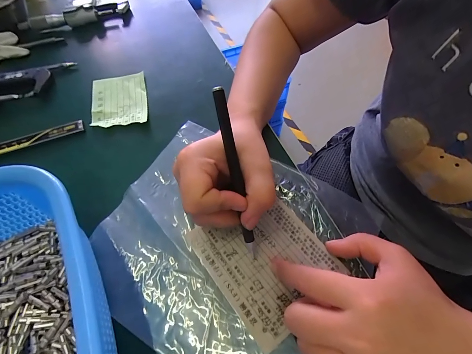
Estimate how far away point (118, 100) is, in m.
0.31
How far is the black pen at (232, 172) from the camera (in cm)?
20.4
